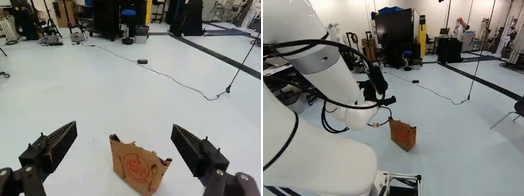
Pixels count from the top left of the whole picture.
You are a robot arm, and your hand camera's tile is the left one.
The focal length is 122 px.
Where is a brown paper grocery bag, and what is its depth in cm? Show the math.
Location: (136, 170)
Endpoints: (112, 157), (161, 180)
Apparent size = √((161 − 112)² + (180 − 157)²) = 54 px
True size ≈ 32.8 cm
Depth = focal length × true size ÷ apparent size = 122 × 32.8 ÷ 54 = 74.1 cm
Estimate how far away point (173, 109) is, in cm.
137.0
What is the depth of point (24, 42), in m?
3.000
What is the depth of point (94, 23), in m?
3.139
